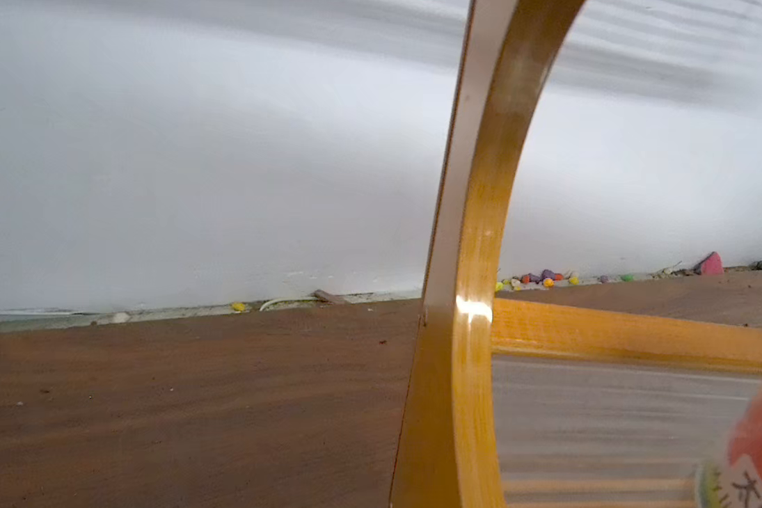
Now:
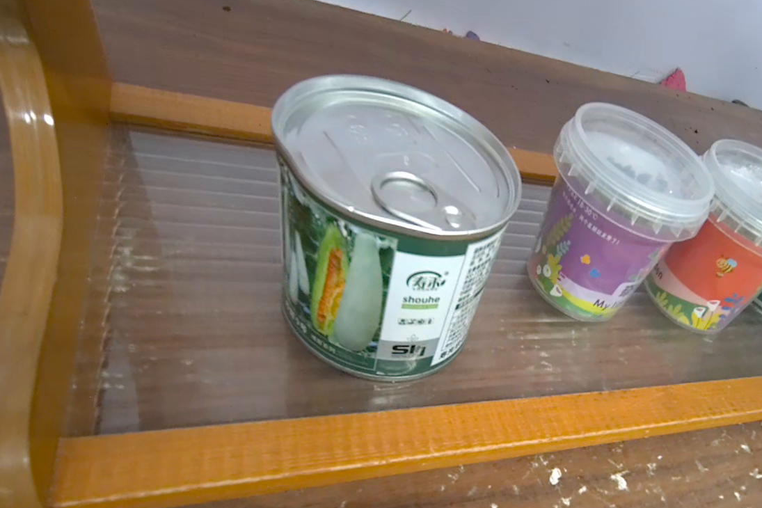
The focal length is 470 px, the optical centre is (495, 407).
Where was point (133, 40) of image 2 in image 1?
[334, 413]
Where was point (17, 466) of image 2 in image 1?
out of view
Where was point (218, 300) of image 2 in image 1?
out of view
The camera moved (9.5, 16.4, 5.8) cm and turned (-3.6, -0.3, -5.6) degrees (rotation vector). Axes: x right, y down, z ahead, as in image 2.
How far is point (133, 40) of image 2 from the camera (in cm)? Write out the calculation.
Same point in image 1: (334, 413)
Lens distortion: small, but non-square pixels can throw off triangulation
Depth ≈ 25.9 cm
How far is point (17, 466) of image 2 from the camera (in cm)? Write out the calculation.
Same point in image 1: out of view, so can't triangulate
Depth ≈ 10.7 cm
